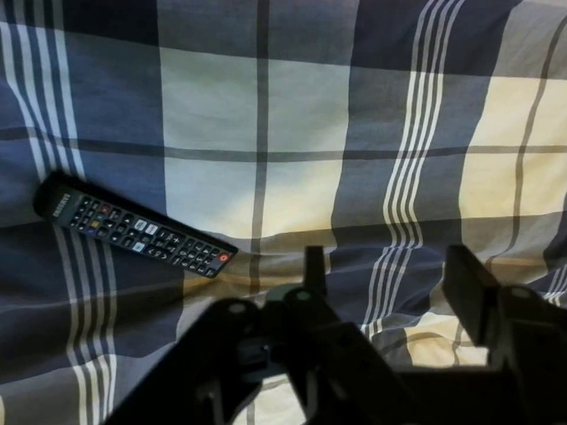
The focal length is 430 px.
Question: Now determine: the surface at 470,374 or the Samsung remote control at 136,226, which is farther from the camera?
[A] the surface at 470,374
[B] the Samsung remote control at 136,226
Answer: B

Question: Where along the depth axis is the plaid bedspread at 308,195, counting from the camera?
[A] 84.0 centimetres
[B] 40.4 centimetres
Answer: B

Question: How far off is the surface at 195,213 from whoever took this picture?
[A] 38.2 centimetres
[B] 237.1 centimetres
[C] 70.2 centimetres
[D] 129.0 centimetres
Answer: A

Question: What's the distance from my viewpoint to the surface at 139,203?
[A] 21.7 centimetres
[B] 12.7 centimetres
[C] 37.1 centimetres
[D] 63.5 centimetres
Answer: C

Question: If you measured from the camera, would the surface at 378,378 or the surface at 176,209 be closer?
[A] the surface at 378,378
[B] the surface at 176,209
Answer: A

Question: Check whether the distance from the camera to the surface at 137,214 is below 91 centimetres.
[A] No
[B] Yes
Answer: B

Question: What's the distance to the surface at 117,242 from the camera position?
[A] 18.0 centimetres
[B] 8.6 centimetres
[C] 37.5 centimetres
Answer: C

